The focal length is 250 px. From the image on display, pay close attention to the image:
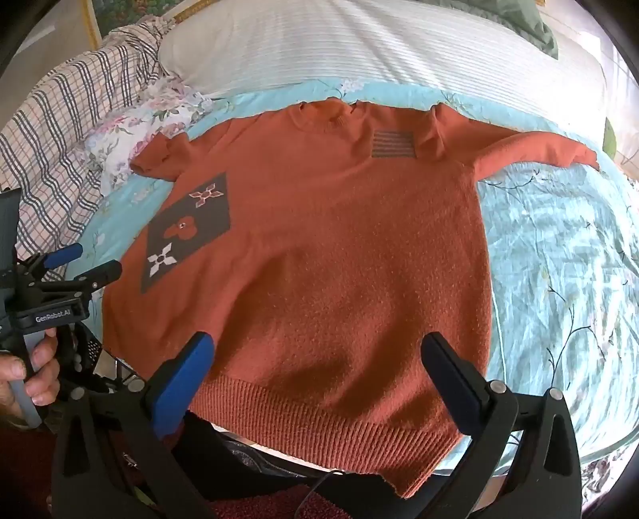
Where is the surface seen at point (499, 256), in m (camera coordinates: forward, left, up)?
(0.183, -0.169, 0.008)

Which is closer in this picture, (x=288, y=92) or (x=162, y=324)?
(x=162, y=324)

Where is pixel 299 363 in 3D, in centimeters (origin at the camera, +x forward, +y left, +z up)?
(16.4, 1.3, -7.0)

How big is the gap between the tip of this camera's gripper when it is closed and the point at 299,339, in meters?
0.051

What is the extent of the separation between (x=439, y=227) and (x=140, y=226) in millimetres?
445

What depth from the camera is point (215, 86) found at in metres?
0.561

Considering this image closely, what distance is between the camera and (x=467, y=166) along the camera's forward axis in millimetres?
228

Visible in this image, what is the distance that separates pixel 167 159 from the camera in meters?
0.465

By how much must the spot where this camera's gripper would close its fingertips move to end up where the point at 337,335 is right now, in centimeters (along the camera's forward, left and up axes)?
(4.1, -1.3, -1.4)

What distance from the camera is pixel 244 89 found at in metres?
0.558

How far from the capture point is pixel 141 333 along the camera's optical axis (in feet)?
0.690

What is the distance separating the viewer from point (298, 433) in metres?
0.138

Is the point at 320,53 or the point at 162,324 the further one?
the point at 320,53

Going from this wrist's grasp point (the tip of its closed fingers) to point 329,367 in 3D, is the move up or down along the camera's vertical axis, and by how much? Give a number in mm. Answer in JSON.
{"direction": "down", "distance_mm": 34}

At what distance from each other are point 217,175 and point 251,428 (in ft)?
1.043

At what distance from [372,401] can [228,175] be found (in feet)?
1.034

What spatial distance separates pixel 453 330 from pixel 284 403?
129mm

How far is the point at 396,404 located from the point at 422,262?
11.3 cm

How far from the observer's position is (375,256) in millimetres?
202

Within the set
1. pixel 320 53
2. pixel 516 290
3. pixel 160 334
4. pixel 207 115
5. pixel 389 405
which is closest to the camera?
pixel 389 405

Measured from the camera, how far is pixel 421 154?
260 mm

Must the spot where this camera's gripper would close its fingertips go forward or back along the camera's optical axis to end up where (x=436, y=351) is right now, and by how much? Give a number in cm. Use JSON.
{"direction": "back", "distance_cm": 4.1}

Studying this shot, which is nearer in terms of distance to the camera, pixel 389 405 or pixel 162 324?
pixel 389 405

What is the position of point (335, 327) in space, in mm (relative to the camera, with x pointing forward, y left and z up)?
(174, -13, -45)

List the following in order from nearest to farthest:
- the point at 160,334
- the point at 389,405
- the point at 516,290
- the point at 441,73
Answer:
1. the point at 389,405
2. the point at 516,290
3. the point at 160,334
4. the point at 441,73

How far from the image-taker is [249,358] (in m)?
0.172

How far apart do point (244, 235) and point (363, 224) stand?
0.122 m
